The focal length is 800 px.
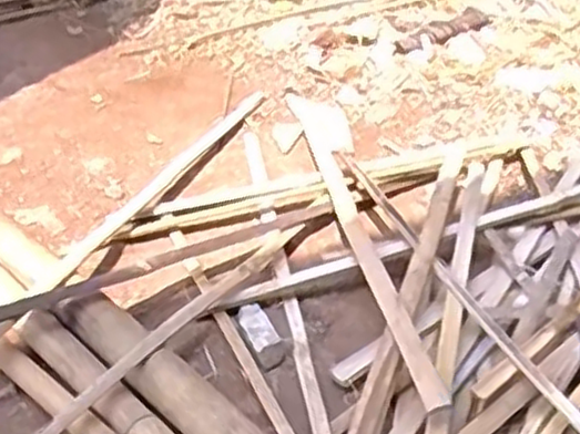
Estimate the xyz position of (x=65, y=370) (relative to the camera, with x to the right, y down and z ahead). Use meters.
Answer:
(-0.297, 0.203, 1.024)

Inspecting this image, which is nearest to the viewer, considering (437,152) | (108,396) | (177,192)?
(108,396)

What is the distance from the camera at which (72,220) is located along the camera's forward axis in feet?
4.316

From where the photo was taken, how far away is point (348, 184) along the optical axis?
1.386 metres

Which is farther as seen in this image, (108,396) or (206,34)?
(206,34)

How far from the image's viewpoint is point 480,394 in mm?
1007

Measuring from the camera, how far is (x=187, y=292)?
47.71 inches

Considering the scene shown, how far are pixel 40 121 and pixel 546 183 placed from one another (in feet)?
3.131

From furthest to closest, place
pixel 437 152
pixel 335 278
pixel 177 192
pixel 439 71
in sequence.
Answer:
pixel 439 71 > pixel 437 152 > pixel 177 192 > pixel 335 278

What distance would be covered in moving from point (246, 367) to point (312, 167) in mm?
519

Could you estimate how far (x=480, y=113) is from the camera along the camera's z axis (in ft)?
5.408

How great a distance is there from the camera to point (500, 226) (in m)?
1.299

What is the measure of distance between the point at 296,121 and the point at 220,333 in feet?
1.943

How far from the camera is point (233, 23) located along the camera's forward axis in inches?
74.44

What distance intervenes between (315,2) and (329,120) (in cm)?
49.9

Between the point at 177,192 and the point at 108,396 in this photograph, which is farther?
the point at 177,192

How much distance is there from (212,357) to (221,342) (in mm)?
26

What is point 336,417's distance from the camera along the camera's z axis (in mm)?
1016

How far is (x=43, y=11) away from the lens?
189.4cm

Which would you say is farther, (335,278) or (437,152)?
(437,152)

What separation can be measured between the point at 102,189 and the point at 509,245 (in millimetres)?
677

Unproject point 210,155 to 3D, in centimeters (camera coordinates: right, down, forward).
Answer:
(-14.9, -11.1, 147.6)

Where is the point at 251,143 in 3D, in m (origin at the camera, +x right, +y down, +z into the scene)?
(-0.077, -0.136, 1.522)
